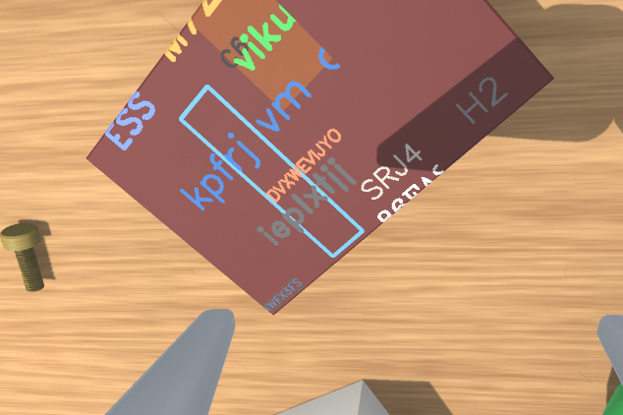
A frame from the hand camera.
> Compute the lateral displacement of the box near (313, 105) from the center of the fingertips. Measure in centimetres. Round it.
left: 3
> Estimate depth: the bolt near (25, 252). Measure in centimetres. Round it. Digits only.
24
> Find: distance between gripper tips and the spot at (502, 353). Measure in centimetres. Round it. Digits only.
15
